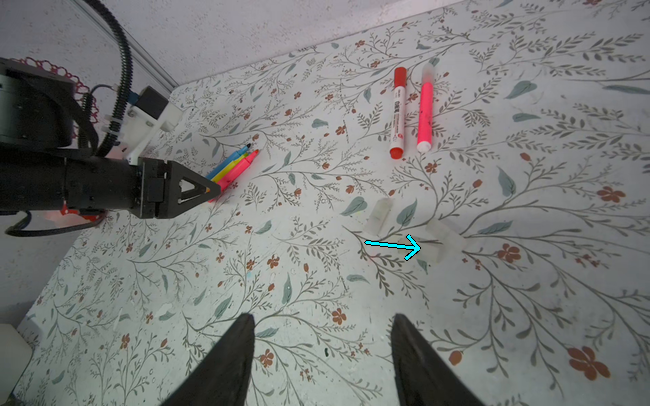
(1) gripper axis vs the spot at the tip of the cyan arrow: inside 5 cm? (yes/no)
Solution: No
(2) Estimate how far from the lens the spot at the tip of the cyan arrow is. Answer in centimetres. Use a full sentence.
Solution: The estimated depth of the spot at the tip of the cyan arrow from the camera is 21.7 cm.
